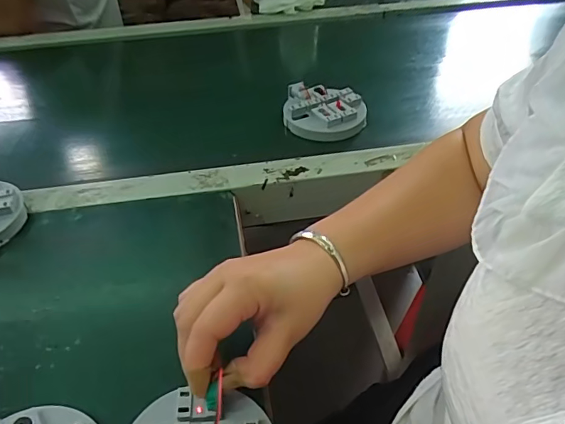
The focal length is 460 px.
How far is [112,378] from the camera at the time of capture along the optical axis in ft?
1.125

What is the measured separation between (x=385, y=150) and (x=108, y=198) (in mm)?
312

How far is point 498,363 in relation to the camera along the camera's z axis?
22.2 centimetres

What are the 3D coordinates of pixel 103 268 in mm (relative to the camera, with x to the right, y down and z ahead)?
(-160, 51, 408)

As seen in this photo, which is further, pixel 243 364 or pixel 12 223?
pixel 12 223

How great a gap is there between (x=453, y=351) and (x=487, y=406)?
38 mm

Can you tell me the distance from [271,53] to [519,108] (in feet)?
2.158

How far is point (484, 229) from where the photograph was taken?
0.823 ft

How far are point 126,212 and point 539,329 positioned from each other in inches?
15.05

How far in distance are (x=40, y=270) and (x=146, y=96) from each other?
1.929ft

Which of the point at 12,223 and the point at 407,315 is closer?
the point at 12,223

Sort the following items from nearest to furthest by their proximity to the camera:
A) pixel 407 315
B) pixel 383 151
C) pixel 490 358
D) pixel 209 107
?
pixel 490 358 → pixel 383 151 → pixel 209 107 → pixel 407 315

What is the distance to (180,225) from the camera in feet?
1.495

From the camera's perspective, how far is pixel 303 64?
98.3 cm

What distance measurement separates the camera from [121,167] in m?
1.029

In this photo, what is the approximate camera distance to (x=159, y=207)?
1.574 feet

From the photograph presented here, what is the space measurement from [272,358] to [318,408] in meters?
0.782

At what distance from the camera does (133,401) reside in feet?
1.079

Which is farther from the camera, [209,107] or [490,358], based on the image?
[209,107]

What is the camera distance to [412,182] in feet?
1.341

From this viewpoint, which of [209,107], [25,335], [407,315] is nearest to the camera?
[25,335]

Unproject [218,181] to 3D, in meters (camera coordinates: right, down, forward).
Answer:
(-0.070, -0.032, 0.509)

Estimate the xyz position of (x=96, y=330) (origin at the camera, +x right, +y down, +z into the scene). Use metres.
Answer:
(-0.153, 0.097, 0.371)
